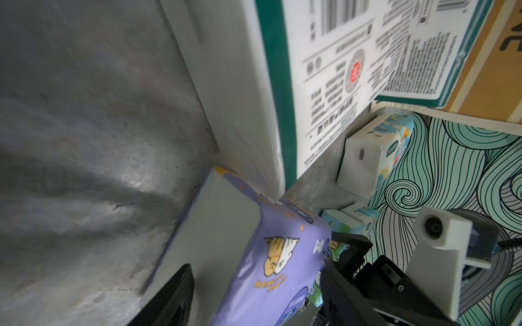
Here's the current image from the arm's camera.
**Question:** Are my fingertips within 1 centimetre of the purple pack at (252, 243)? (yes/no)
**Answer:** No

